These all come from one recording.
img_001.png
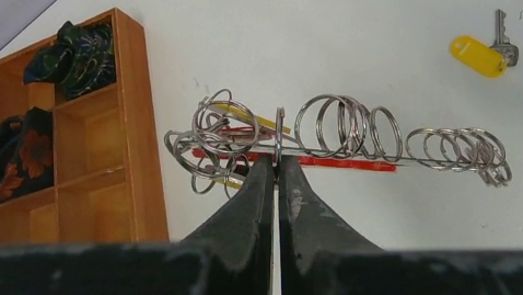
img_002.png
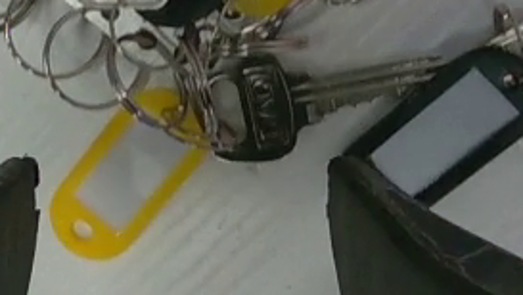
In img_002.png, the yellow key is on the left.
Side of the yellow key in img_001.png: right.
